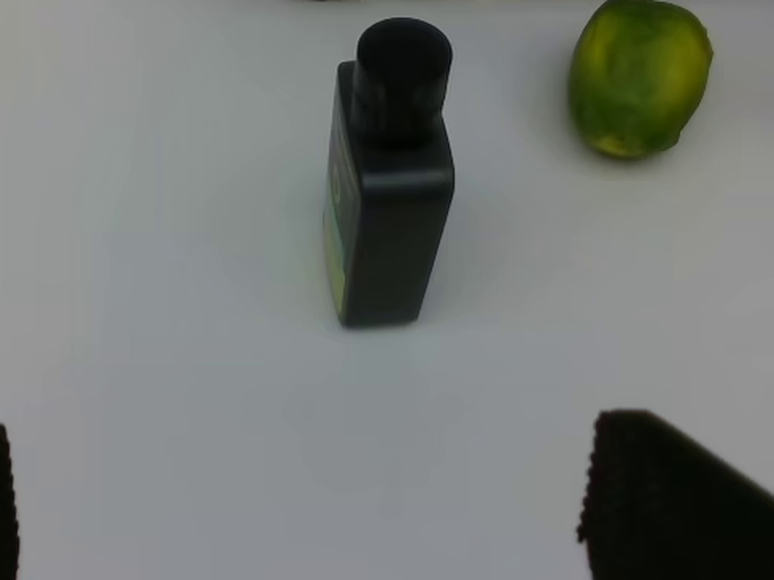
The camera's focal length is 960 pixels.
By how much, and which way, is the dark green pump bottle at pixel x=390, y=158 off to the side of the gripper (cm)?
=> right by 3.8
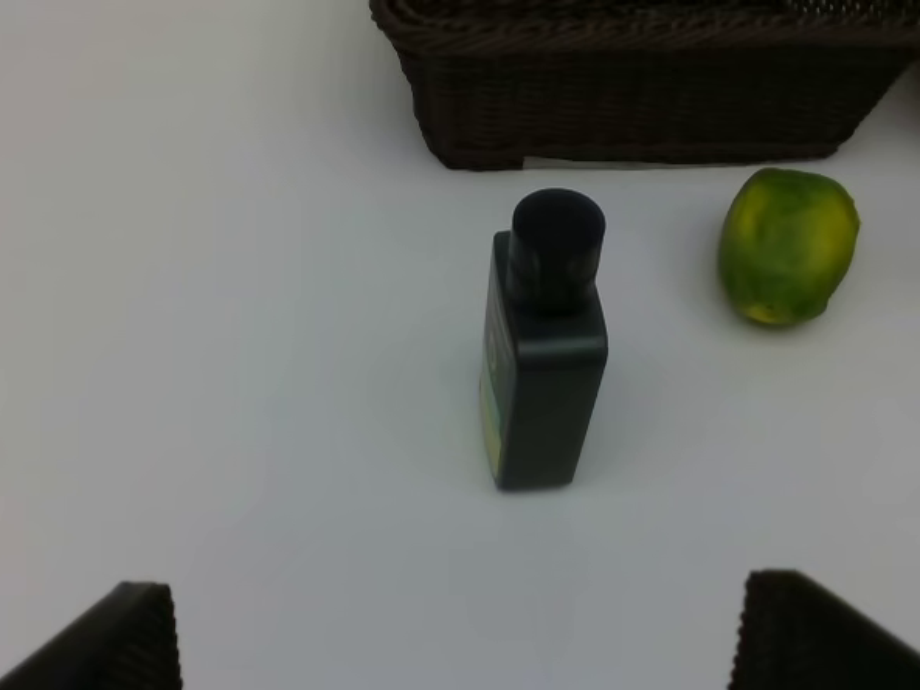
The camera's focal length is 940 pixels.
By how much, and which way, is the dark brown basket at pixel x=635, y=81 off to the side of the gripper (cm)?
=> right by 10.0
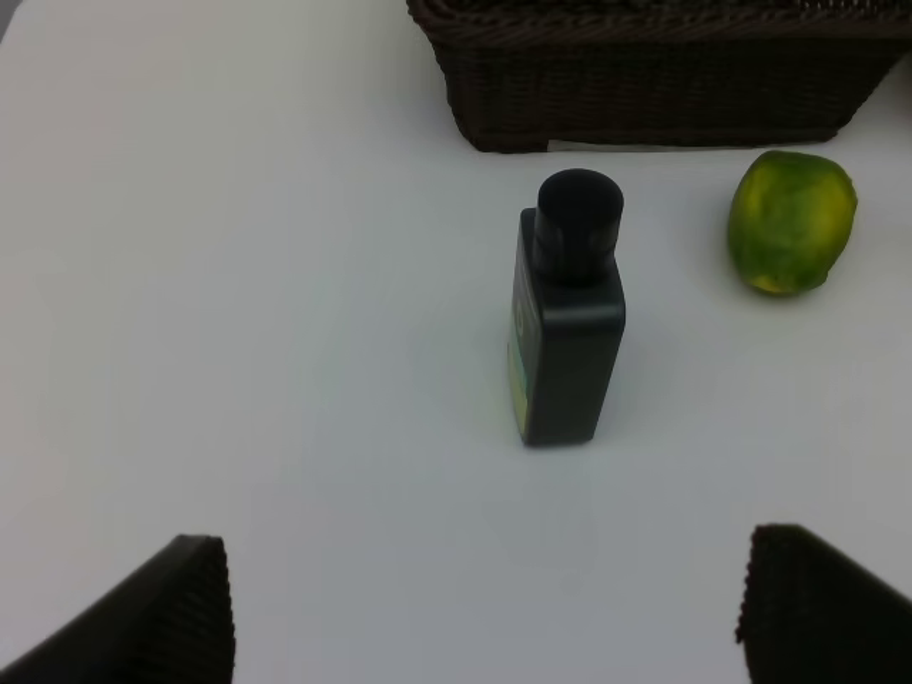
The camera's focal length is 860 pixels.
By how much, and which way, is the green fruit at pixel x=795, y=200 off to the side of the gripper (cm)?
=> right by 16.5
